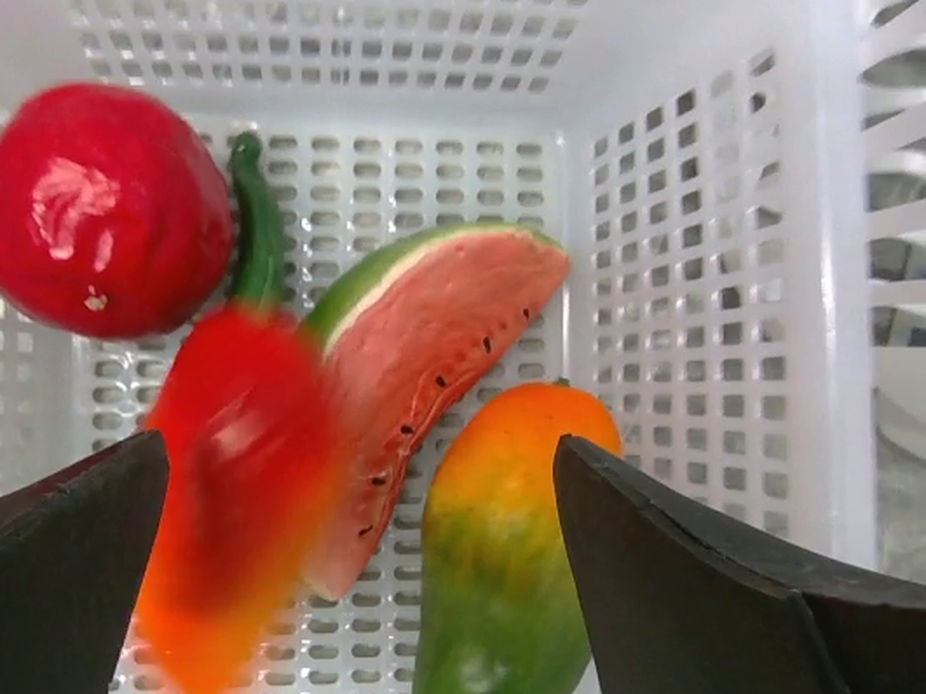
> How far is the red fruit at (x=98, y=206) laterally from where the fingertips are? Use a full sentence.
The arm's lateral step to align the jaws with the red fruit at (x=98, y=206) is 7.0 cm left.
> Determine whether the watermelon slice at (x=429, y=354) is within 6 cm of the end-effector fingertips. Reply YES or NO.
NO.
> Along the approach axis, how far is the red fruit at (x=98, y=206) ahead of the jaws? Use a full sentence.
The approach depth from the fingertips to the red fruit at (x=98, y=206) is about 6.6 cm.
> How far is the mango at (x=508, y=564) displaced sideways from the gripper fingers? Use a full sentence.
Laterally, the mango at (x=508, y=564) lies away from the gripper tips by 4.3 cm right.
> How far does the mango at (x=508, y=564) lie from the point of view of this shot? Use a full sentence.
The mango at (x=508, y=564) has a depth from the camera of 20.1 cm.
